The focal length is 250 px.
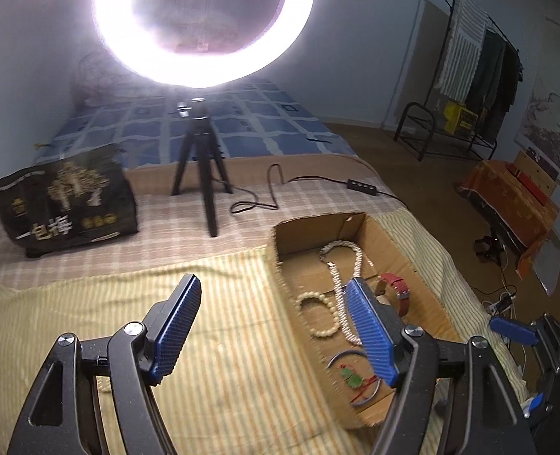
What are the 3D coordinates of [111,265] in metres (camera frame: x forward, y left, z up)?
(0.298, 0.242, -0.059)

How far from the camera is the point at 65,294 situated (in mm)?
240

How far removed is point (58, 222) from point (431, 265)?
0.623 m

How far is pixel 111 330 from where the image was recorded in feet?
0.772

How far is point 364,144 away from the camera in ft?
5.456

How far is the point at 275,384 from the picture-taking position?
236 millimetres

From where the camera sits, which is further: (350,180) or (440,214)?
(440,214)

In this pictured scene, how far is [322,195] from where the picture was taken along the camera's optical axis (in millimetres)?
501

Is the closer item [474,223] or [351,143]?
[474,223]

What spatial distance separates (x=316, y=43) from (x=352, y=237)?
1.583 metres

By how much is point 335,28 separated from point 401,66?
724mm

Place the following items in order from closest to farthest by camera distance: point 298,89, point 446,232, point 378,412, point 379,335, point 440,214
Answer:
point 379,335
point 378,412
point 446,232
point 440,214
point 298,89

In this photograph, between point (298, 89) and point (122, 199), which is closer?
point (122, 199)

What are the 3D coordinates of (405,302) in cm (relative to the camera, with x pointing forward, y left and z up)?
(27.7, -15.8, -9.6)

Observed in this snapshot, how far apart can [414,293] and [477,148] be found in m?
3.274

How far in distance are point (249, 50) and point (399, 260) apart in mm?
347

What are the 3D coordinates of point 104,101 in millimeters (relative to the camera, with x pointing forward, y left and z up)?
(758, 730, 518)

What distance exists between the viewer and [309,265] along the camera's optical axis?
1.171ft

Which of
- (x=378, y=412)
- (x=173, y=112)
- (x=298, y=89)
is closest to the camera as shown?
(x=378, y=412)

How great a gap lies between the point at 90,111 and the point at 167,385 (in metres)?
1.054

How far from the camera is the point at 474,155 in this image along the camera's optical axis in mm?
2268

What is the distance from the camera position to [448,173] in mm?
1634

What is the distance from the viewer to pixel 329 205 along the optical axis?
0.481 m
